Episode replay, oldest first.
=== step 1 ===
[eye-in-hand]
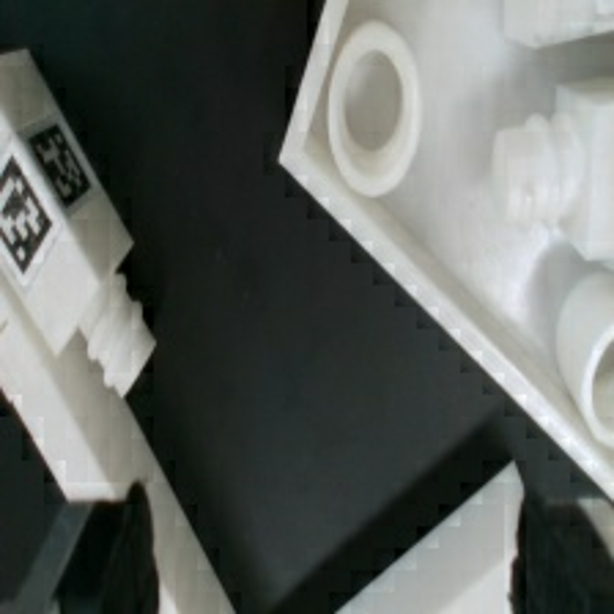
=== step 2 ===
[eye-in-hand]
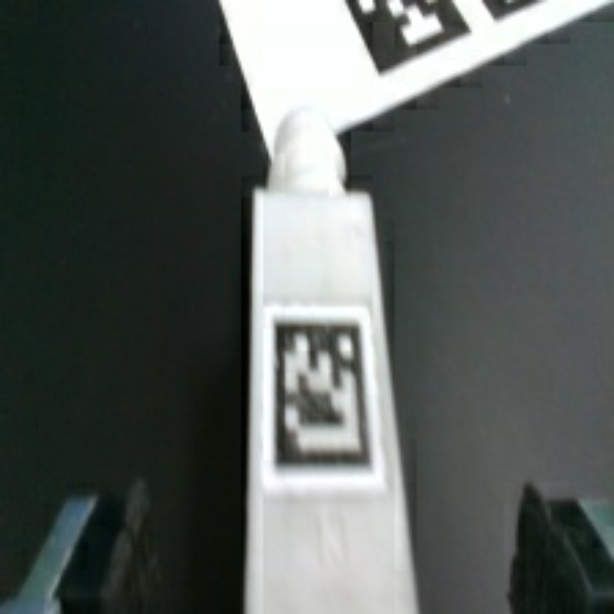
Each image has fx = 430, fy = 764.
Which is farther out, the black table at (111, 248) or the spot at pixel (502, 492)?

black table at (111, 248)

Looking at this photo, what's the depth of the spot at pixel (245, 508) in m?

0.114

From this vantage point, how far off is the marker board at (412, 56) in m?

0.185

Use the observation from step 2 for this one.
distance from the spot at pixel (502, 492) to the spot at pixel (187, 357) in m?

0.092

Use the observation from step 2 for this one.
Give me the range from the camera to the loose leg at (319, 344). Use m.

0.097

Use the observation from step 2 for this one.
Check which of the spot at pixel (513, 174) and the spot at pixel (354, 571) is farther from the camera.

spot at pixel (513, 174)

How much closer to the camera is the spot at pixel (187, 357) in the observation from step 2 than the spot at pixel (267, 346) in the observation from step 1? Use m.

0.079

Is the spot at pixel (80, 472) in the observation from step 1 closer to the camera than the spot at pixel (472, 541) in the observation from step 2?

no

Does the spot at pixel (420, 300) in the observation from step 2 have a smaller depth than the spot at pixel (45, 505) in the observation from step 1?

yes

